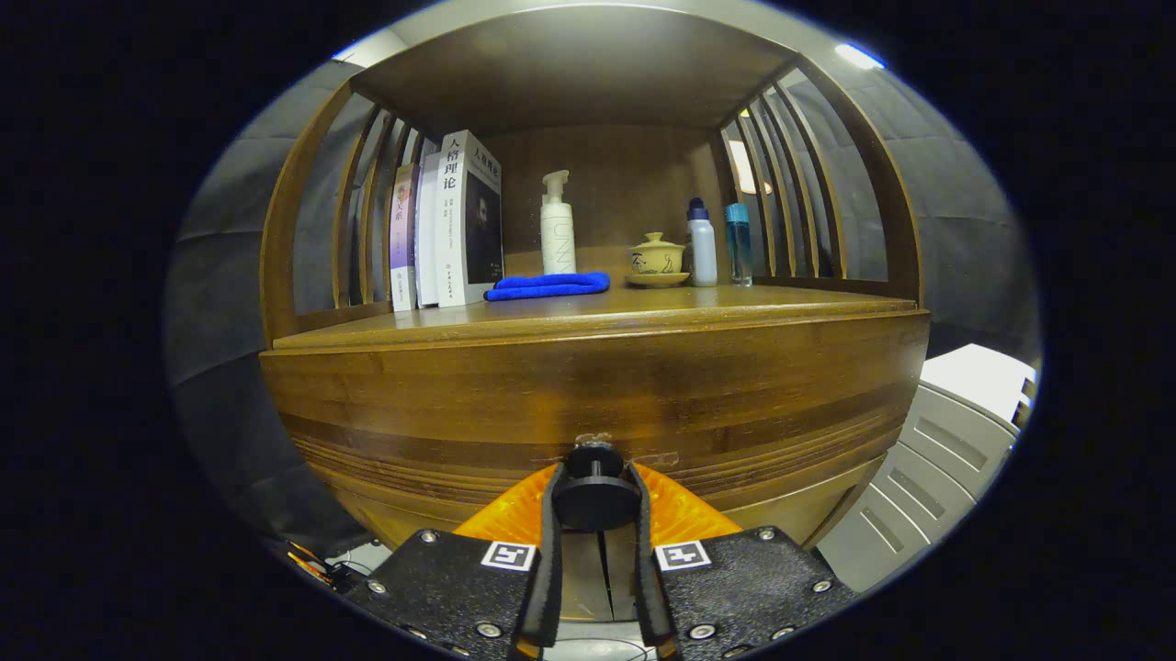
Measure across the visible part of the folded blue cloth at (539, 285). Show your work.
True span ≈ 14.2 cm
Endpoints: (488, 290), (609, 280)
Apparent span = √((609 - 488)² + (290 - 280)²) = 121 px
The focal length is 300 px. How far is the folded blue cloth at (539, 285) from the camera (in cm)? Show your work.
Depth = focal length × true span / apparent span = 300 × 14.2 / 121 = 35.2 cm
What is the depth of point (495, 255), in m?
0.421
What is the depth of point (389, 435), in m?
0.143
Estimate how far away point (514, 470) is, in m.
0.148
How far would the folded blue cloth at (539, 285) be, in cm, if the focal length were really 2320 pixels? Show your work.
Depth = focal length × true span / apparent span = 2320 × 14.2 / 121 = 272.3 cm
